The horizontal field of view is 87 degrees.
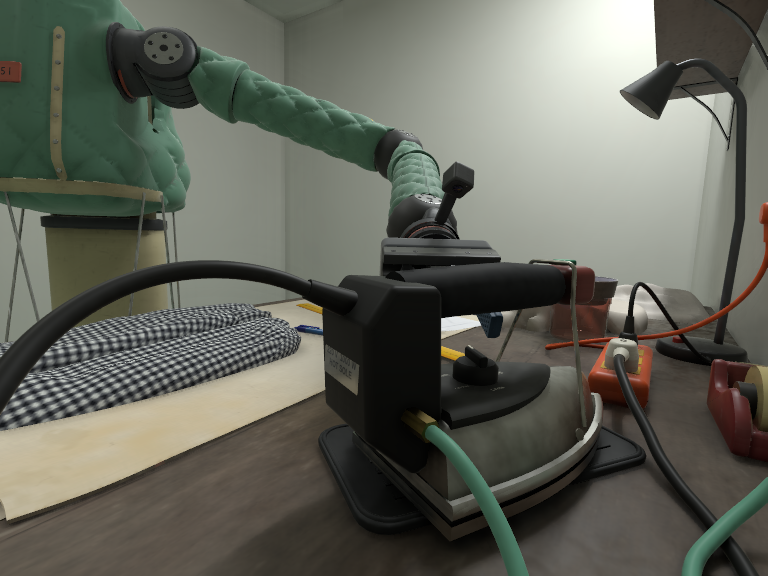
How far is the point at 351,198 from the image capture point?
9.951 feet

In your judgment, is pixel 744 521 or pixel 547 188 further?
pixel 547 188

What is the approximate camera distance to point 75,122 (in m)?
0.82

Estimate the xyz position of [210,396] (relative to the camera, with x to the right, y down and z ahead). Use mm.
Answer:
(-171, 107, 401)

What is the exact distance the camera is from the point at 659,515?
0.813 ft

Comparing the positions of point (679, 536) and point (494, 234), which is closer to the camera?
point (679, 536)

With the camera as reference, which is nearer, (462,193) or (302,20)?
(462,193)

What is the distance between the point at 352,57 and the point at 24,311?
2.54 metres

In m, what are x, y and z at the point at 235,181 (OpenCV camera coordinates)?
(-1.106, -0.793, 3.029)

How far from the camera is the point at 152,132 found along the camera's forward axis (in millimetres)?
1024

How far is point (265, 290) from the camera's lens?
3.36m

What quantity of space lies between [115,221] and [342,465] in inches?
41.86

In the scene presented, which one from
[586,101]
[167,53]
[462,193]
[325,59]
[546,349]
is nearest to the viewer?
[462,193]

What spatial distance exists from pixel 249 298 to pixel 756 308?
308.8 centimetres

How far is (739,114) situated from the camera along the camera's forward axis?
0.55m

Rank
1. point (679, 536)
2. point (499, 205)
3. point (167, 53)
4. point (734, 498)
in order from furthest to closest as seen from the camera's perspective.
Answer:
point (499, 205) > point (167, 53) > point (734, 498) > point (679, 536)

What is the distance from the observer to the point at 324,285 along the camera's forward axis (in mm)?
215

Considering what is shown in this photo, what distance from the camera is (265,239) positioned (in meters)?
3.31

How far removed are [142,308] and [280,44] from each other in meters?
2.93

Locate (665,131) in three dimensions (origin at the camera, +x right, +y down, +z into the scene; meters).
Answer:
(1.338, -0.744, 1.933)

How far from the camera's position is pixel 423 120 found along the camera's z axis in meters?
2.64

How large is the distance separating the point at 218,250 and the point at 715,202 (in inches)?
110.81

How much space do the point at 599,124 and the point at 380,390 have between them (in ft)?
7.72
